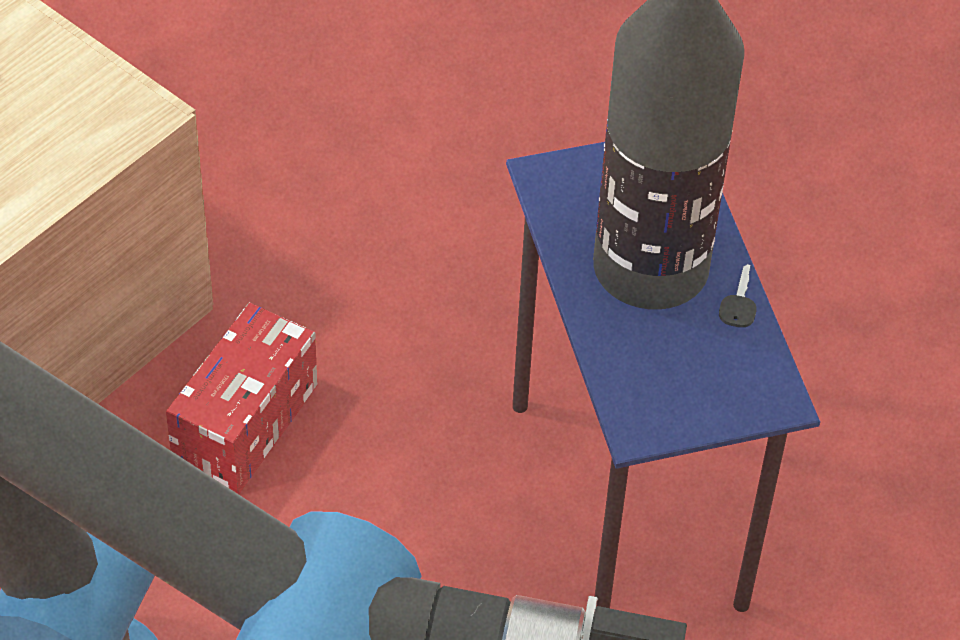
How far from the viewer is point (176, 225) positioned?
2.070m

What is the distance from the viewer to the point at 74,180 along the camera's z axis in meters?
1.951

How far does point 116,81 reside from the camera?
79.40 inches

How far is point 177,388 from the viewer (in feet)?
7.035

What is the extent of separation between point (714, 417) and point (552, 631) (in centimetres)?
25.3

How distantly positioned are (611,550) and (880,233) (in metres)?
0.533

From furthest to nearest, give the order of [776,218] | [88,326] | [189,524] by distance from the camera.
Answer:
[776,218] > [88,326] > [189,524]

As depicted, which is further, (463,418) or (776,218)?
(776,218)

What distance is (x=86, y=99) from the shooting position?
6.574ft

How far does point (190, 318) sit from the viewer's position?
85.66 inches

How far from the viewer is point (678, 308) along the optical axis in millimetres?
1837

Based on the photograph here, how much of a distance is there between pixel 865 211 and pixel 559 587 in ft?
1.652

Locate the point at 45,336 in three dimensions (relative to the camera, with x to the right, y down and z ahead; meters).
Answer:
(-0.352, 0.013, 2.005)

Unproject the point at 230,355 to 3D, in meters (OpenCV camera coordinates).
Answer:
(-0.209, 0.030, 2.070)

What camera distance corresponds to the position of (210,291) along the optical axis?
2177 millimetres

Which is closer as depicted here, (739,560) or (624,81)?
(624,81)

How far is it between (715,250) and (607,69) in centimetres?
55.4
